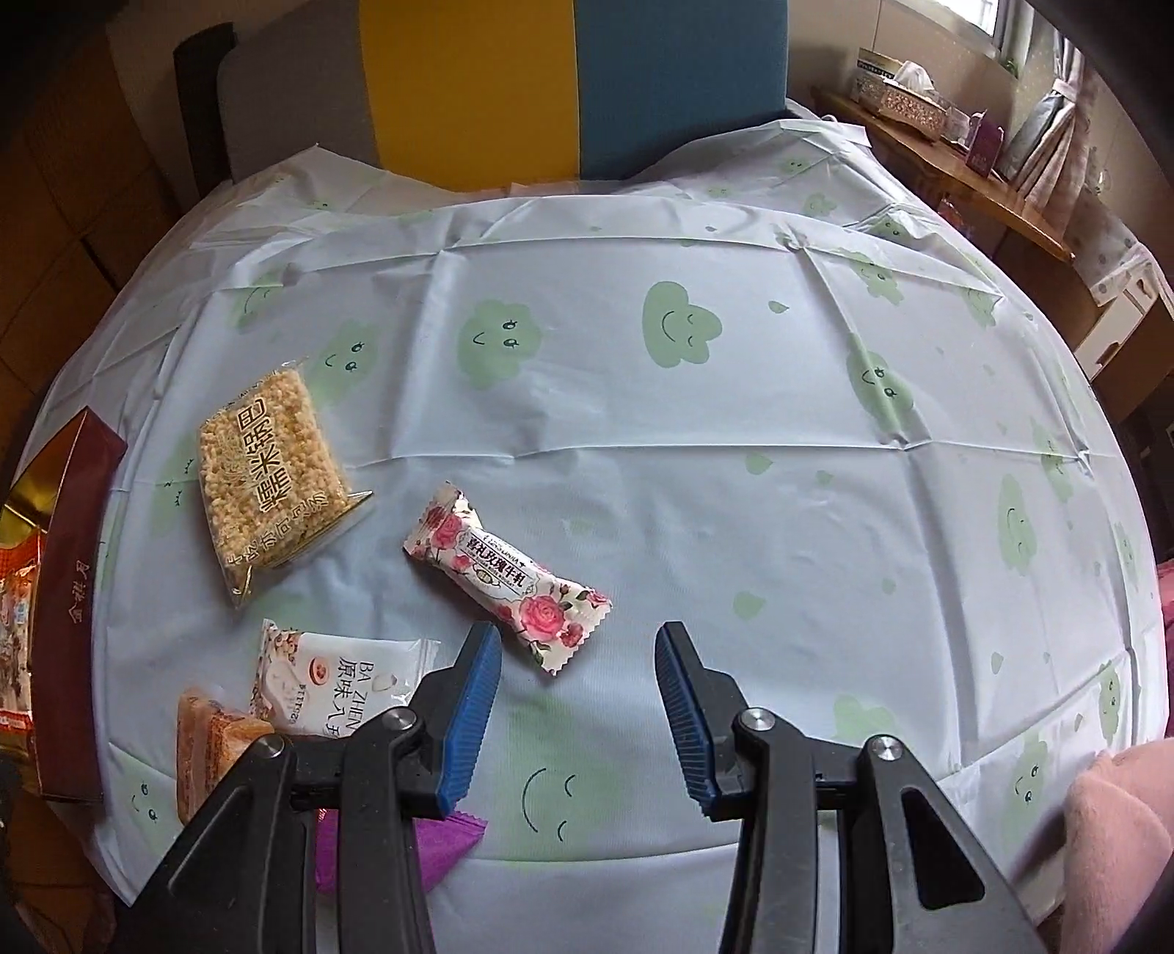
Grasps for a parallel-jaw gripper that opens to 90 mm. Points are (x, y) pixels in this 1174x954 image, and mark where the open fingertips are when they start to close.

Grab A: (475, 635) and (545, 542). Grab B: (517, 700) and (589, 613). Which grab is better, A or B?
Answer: A

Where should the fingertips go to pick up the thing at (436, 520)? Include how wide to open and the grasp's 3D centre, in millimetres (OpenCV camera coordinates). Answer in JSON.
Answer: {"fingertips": [[456, 623], [536, 531]], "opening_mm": 47, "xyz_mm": [-30, 24, 166]}

